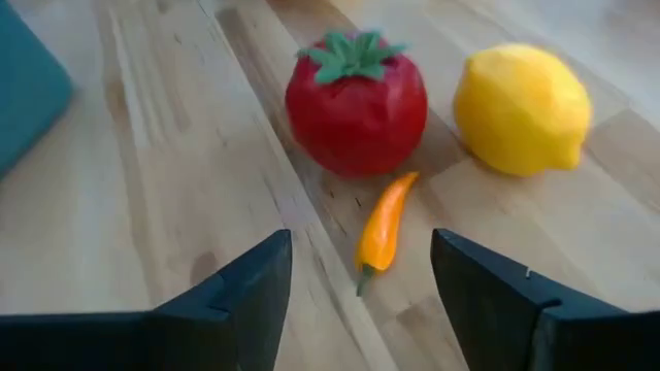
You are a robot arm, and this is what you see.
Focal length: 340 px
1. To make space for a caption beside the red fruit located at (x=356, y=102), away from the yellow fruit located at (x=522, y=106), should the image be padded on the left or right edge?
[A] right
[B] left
[B] left
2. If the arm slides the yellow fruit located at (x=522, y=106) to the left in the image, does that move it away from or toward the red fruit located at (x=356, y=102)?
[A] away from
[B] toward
[B] toward
